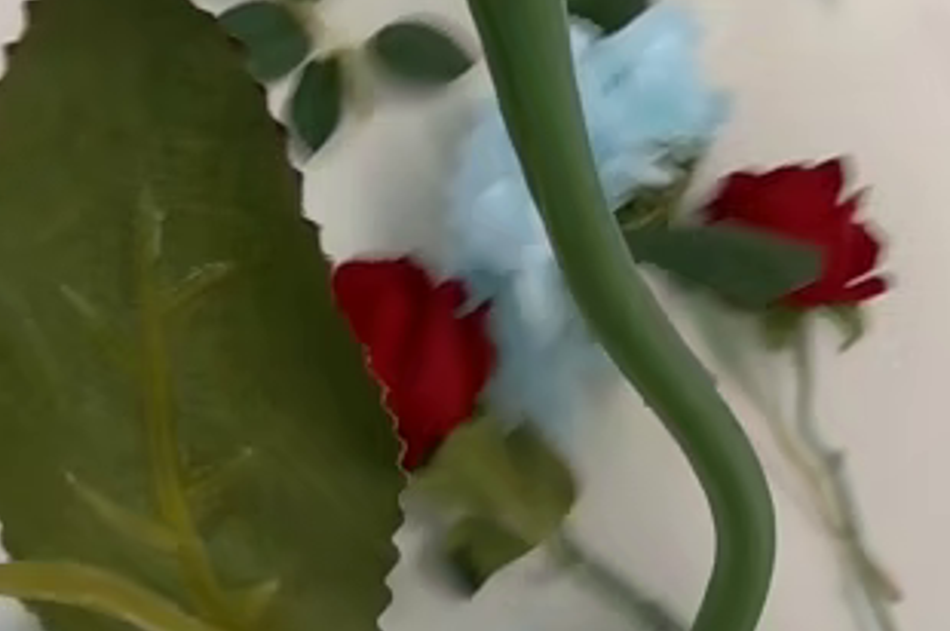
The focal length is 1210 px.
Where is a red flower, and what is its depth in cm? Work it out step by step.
Position in the image: (433, 356)
Opposite edges: (389, 257), (460, 423)
Apparent size = sqrt((460 - 389)^2 + (423 - 257)^2) = 181 px
Real size: about 6.4 cm
Depth = focal length * real size / apparent size = 1210 * 6.4 / 181 = 42.8 cm
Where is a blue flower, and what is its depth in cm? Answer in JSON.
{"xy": [648, 105], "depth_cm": 46.1}
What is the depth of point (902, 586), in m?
0.593
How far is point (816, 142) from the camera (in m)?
0.615
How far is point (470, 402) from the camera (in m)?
0.440
